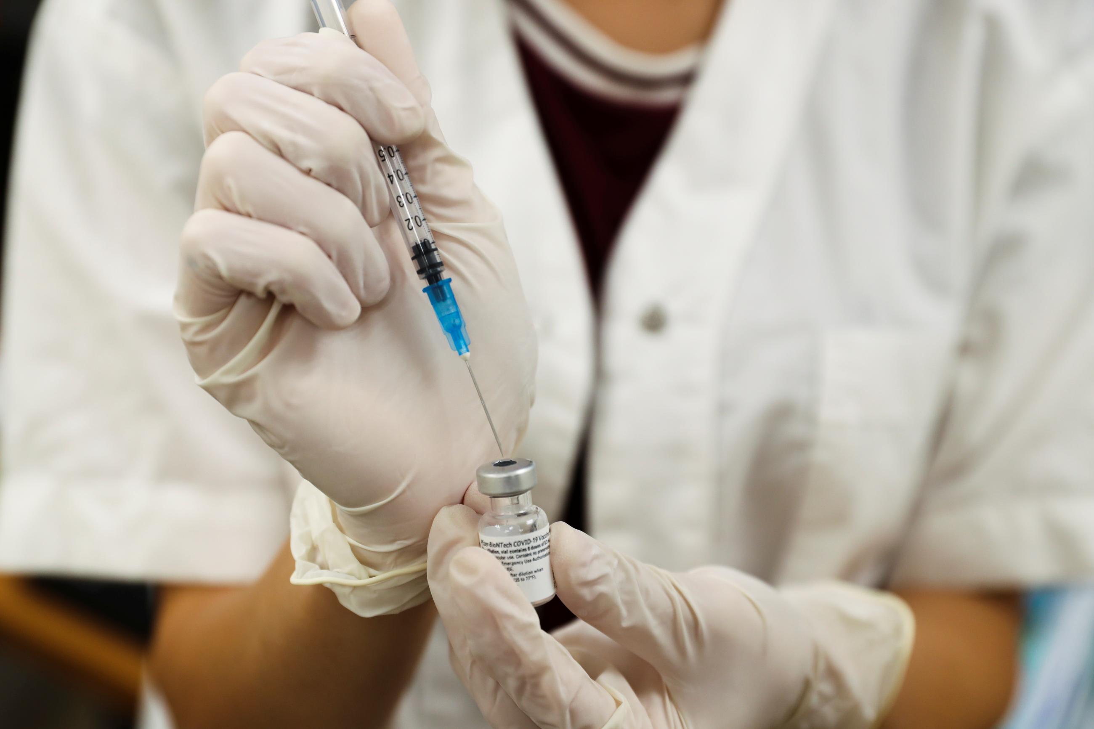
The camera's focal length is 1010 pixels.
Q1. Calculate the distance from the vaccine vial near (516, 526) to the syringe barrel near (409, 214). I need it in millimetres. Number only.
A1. 77

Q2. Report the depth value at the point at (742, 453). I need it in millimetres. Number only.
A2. 354

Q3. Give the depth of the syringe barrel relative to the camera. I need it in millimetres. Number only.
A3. 237

